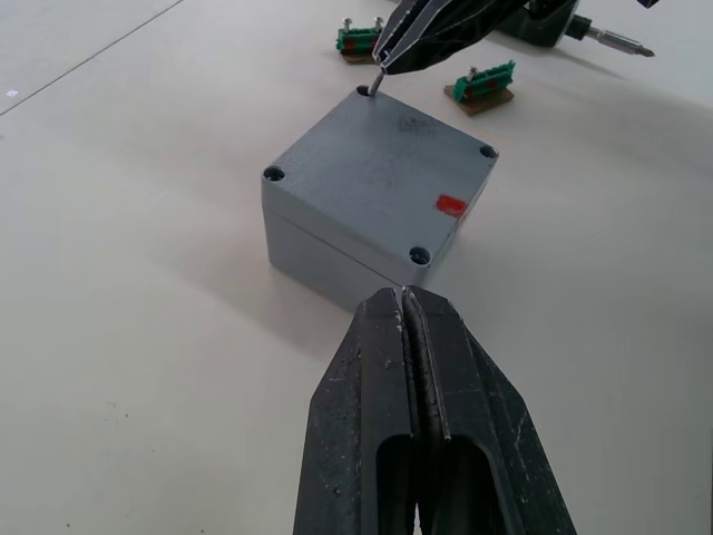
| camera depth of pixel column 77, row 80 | 25.9cm |
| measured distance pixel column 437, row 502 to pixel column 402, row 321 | 2.9cm |
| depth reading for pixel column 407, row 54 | 18.6cm |
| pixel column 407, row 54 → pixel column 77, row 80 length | 20.4cm |
